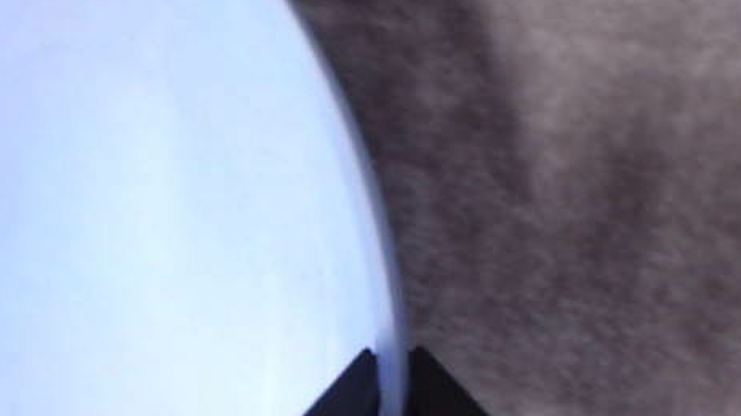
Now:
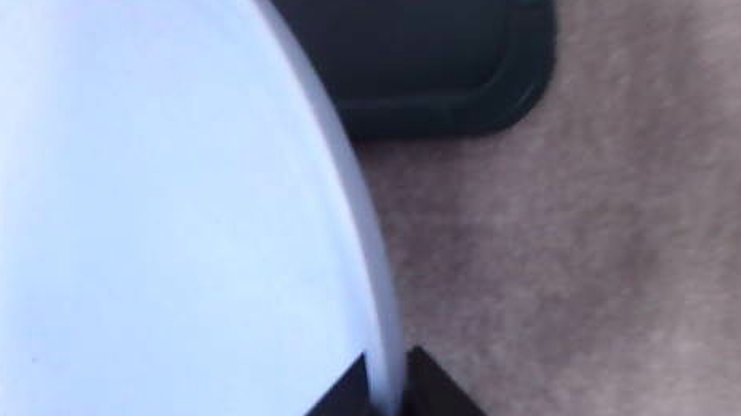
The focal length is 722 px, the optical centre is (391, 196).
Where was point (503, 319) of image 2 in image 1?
out of view
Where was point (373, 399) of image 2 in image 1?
on the gripper
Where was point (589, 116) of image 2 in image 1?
out of view
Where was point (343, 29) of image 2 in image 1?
out of view
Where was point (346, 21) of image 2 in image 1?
out of view
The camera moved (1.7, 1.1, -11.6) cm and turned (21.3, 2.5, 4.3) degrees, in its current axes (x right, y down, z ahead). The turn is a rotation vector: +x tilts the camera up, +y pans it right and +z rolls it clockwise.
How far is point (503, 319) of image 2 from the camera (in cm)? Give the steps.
In image 1: out of view, so can't triangulate
Estimated depth ≈ 20.9 cm
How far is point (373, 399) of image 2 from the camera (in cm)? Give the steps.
In image 1: it moves with the camera, so can't triangulate
Estimated depth ≈ 10.2 cm
